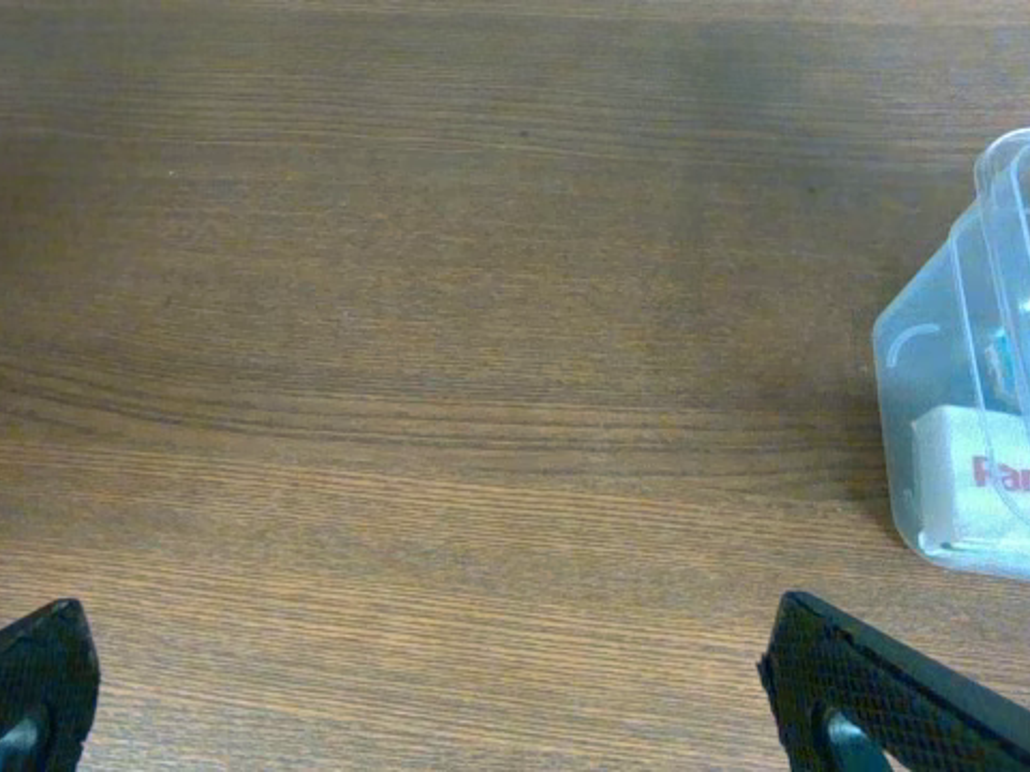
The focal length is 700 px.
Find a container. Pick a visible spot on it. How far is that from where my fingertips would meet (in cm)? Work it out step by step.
Where the fingertips would meet: pixel (429, 635), depth ≈ 9.5 cm
Container: pixel (1001, 414), depth ≈ 25.6 cm
Forward = object depth - fingertip depth = 25.6 - 9.5 = 16.1 cm
Right of the fingertips ≈ 21.1 cm
Down from the fingertips ≈ -2.4 cm
Straight-line distance = √(forward² + right² + down²) = √(16.1² + 21.1² + (-2.4)²) = 26.6 cm
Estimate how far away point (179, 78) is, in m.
0.414
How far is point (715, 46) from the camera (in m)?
0.396
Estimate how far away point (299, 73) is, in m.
0.409
